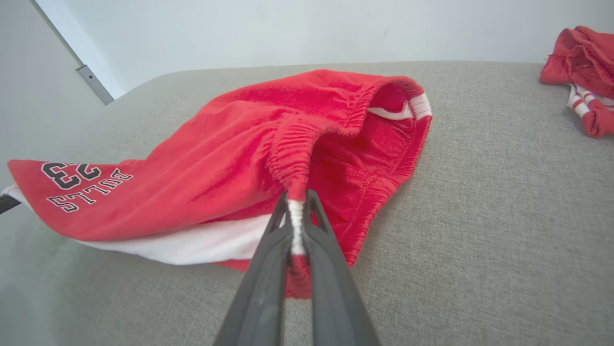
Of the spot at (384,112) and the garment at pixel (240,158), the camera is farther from the spot at (384,112).
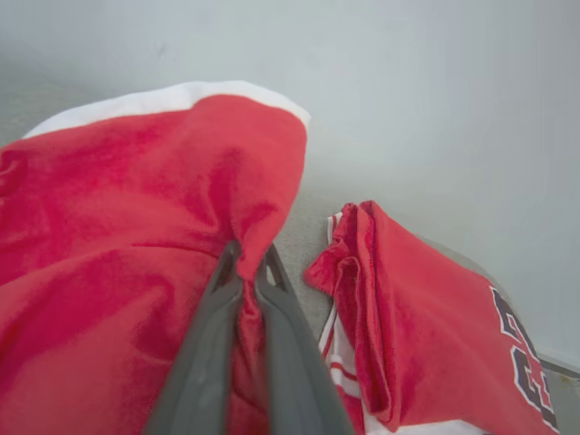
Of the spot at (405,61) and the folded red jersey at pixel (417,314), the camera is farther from the spot at (405,61).
